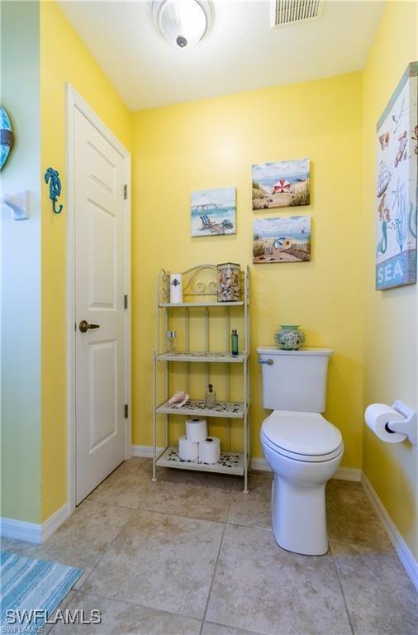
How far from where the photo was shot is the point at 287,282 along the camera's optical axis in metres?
1.70

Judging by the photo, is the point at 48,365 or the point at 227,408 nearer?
the point at 48,365

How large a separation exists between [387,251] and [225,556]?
58.7 inches

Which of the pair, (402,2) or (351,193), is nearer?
(402,2)

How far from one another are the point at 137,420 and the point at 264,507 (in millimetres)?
999

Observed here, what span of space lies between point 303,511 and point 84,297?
146 cm

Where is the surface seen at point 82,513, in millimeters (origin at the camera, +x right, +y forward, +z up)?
(-635, 1357, -983)

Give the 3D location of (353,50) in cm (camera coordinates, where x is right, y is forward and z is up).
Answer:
(79, 148, 146)

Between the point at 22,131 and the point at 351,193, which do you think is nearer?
the point at 22,131

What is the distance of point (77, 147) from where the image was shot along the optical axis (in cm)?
141

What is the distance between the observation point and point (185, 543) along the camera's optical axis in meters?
1.18

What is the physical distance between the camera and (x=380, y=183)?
1321mm

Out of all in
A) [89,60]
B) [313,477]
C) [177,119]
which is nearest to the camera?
[313,477]

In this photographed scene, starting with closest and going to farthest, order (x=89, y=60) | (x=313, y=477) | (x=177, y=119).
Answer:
1. (x=313, y=477)
2. (x=89, y=60)
3. (x=177, y=119)

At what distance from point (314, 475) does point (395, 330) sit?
0.71 m

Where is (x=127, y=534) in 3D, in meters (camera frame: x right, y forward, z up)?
(-0.37, 1.23, -0.99)

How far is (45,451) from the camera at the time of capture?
1218 millimetres

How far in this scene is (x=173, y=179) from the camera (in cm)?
187

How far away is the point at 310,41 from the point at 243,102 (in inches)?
18.0

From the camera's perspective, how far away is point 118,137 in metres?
1.78

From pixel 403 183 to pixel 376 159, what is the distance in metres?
0.42

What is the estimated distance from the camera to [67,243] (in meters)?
1.34

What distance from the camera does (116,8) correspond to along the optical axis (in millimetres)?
1302
